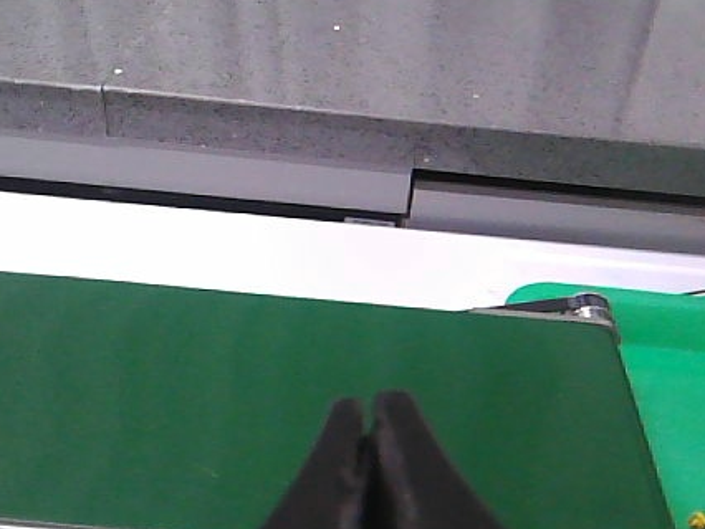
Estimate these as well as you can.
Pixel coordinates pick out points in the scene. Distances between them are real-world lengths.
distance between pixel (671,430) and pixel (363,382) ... 0.197m
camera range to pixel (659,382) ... 0.493m
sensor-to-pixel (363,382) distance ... 0.382m
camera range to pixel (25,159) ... 0.593m
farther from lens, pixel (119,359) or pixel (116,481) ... pixel (119,359)
